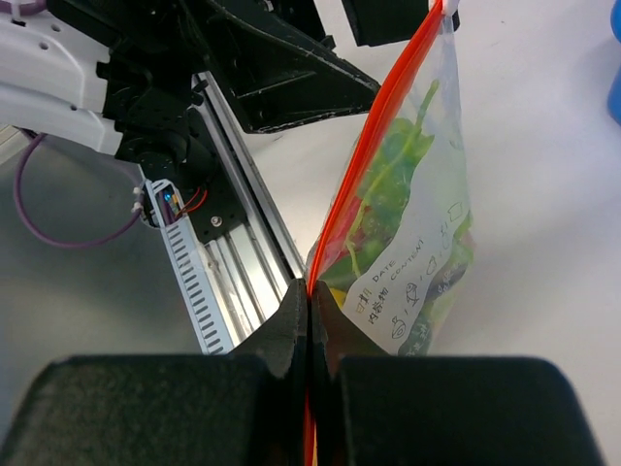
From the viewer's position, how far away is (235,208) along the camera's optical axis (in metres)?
0.477

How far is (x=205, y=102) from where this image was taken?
0.543 meters

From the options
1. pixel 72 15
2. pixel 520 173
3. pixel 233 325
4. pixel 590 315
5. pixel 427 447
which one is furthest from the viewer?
pixel 233 325

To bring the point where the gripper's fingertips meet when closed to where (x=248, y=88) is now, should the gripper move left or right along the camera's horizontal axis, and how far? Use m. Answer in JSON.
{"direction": "left", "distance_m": 0.035}

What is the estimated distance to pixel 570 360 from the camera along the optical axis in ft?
1.104

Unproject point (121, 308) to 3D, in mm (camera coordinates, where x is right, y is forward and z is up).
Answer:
(-255, 501, -94)

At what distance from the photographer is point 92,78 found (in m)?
0.292

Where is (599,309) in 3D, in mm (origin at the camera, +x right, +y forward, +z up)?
(258, 340, -65)

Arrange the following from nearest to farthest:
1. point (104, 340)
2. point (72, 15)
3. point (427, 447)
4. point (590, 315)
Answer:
point (427, 447), point (72, 15), point (590, 315), point (104, 340)

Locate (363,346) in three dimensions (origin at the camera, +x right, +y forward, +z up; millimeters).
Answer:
(11, 83, -24)

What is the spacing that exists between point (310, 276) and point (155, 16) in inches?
9.02

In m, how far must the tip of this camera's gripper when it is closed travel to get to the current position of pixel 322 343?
0.066

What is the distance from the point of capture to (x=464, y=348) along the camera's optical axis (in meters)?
0.366

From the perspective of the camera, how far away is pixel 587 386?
1.077ft

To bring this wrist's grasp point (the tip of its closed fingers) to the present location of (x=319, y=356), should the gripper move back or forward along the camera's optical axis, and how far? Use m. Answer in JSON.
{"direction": "back", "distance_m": 0.073}

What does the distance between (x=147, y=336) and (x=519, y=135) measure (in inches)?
19.48

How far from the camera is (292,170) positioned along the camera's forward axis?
1.558 feet

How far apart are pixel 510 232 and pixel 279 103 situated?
28.2 centimetres

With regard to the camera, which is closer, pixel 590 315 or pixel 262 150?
pixel 590 315

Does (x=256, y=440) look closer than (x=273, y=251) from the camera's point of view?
Yes

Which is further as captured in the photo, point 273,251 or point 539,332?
point 273,251

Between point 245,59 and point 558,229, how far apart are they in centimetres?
33.1

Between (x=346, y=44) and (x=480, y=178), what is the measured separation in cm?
25.3

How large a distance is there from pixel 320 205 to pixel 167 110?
7.73 inches

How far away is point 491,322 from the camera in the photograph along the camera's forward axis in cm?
36.4

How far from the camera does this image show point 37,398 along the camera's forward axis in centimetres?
3.2

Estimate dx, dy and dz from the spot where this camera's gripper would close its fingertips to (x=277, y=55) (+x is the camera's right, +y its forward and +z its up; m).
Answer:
(-0.017, 0.041, 0.111)
